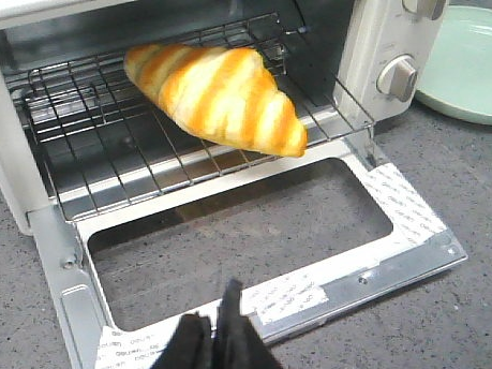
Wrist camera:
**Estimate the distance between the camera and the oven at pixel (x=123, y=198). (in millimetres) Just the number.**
406

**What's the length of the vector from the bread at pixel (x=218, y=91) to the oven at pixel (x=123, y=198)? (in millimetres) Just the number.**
110

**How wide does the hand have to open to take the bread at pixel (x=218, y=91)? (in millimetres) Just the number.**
63

